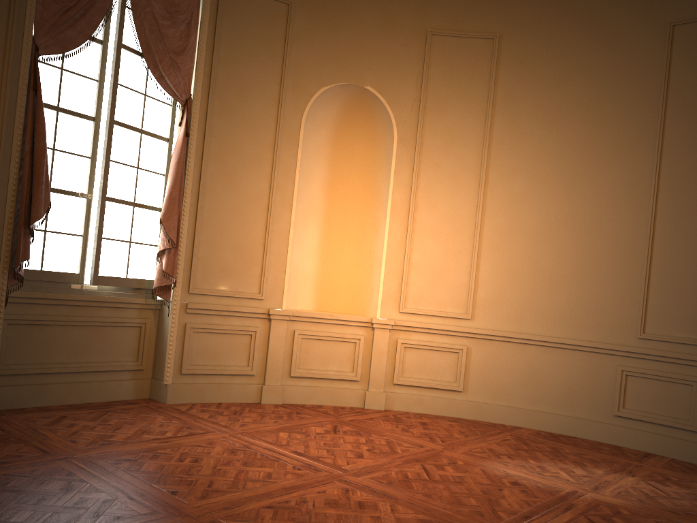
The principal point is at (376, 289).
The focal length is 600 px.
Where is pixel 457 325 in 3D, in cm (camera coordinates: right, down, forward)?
(80, 35, 595)

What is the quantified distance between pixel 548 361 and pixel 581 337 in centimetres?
38

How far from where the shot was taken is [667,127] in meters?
5.31

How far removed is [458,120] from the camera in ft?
19.6

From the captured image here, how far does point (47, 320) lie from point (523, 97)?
183 inches

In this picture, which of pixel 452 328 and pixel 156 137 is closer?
pixel 156 137

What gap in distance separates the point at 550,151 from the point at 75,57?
418cm

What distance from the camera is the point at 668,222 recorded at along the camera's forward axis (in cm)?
525

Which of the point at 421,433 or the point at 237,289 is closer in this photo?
the point at 421,433

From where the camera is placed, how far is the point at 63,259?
475cm

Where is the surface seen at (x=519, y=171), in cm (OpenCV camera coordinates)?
(139, -115, 587)

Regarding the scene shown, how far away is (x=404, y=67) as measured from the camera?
5.98 metres

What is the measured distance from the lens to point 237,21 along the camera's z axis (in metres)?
5.43

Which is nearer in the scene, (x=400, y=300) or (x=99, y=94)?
(x=99, y=94)

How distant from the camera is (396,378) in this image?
595 centimetres

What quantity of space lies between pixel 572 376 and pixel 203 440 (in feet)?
11.0

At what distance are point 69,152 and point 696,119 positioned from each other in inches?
204

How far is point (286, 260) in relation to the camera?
574 cm

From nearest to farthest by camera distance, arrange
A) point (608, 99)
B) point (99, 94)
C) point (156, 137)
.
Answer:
point (99, 94), point (156, 137), point (608, 99)

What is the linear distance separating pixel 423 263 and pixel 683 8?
3208mm

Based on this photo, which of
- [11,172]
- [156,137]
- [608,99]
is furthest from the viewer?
[608,99]

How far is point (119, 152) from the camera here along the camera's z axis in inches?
195

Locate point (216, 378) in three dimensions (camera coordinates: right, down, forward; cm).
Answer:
(-146, 81, 548)
